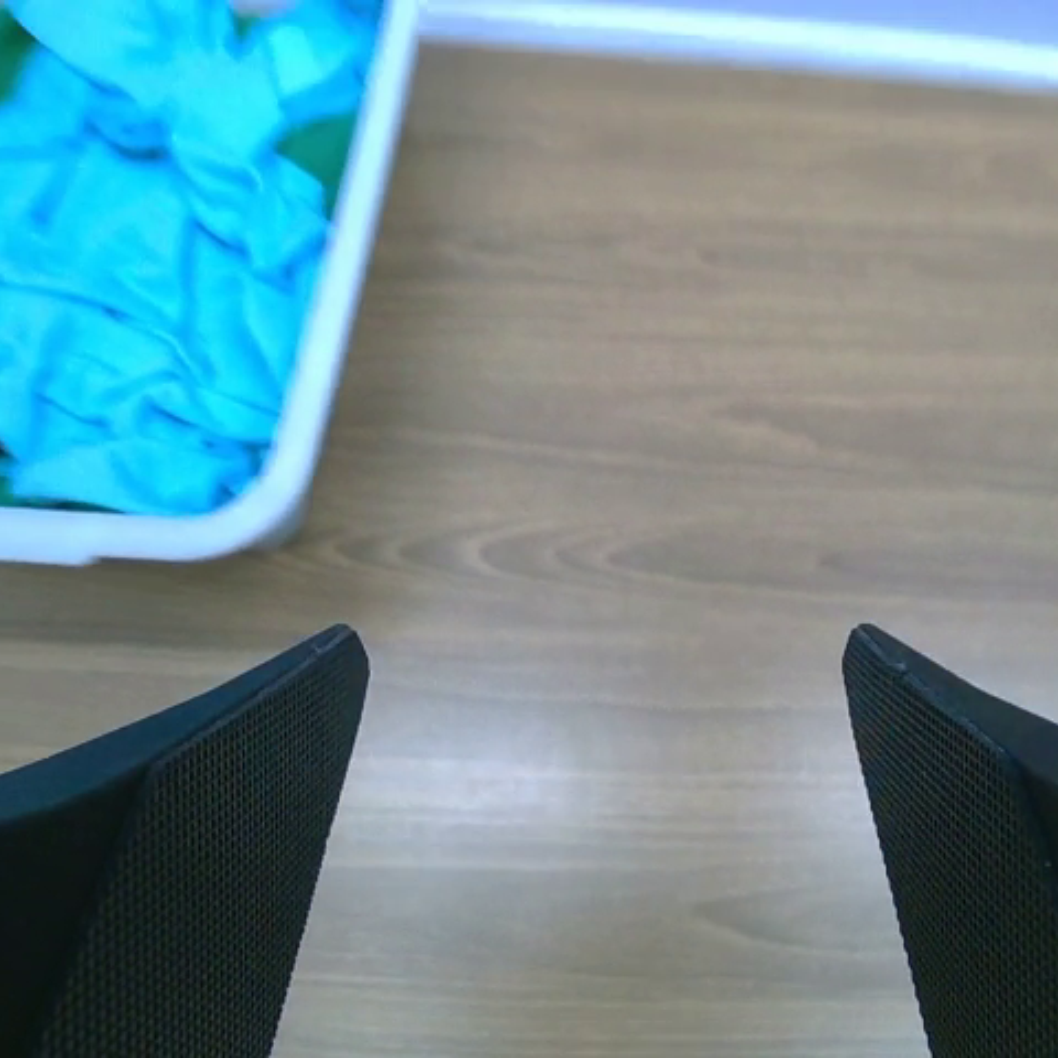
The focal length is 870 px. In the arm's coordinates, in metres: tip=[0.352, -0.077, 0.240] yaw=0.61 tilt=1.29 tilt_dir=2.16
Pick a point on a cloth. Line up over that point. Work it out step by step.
Cloth: at (124, 236)
Where the gripper would land: (582, 804)
Offset right in the image ≈ -0.215 m
Offset up in the image ≈ 0.241 m
Image right, in the arm's axes = (cos(yaw), sin(yaw)) = (cos(0.61), sin(0.61)) = (0.820, 0.573)
Image up, in the arm's axes = (-sin(yaw), cos(yaw)) = (-0.573, 0.820)
Move = offset right · image right + offset up · image up = -0.215 · (0.820, 0.573) + 0.241 · (-0.573, 0.820) = (-0.314, 0.074) m
Target = tip + move = (0.352, -0.077) + (-0.314, 0.074) = (0.038, -0.003) m
Distance to move = √((-0.314)² + 0.074²) = 0.323 m
Lined up already (within 0.02 m)? 0.323 ≥ 0.02, so no
